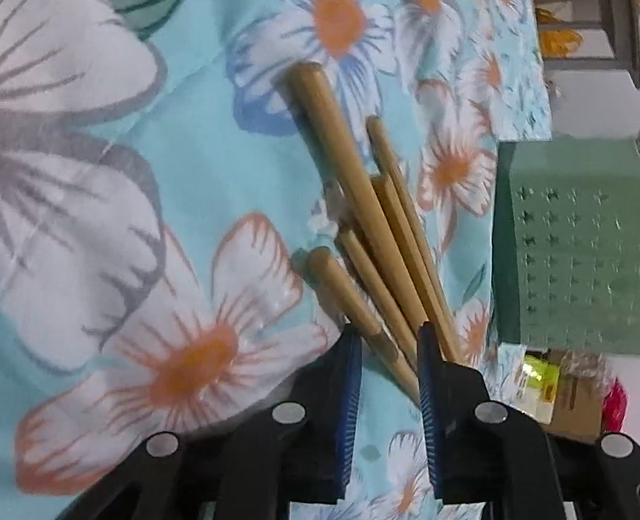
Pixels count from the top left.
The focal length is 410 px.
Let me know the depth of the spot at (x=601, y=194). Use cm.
About 19.4 cm from the camera.
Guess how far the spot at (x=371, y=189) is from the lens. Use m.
Estimated at 0.101 m.
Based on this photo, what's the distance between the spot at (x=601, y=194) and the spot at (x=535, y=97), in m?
I'd say 0.223 m.
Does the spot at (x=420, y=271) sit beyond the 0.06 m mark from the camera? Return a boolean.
true
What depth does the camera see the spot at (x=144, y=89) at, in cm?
About 5.4 cm.
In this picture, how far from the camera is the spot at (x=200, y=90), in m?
Its depth is about 0.063 m.
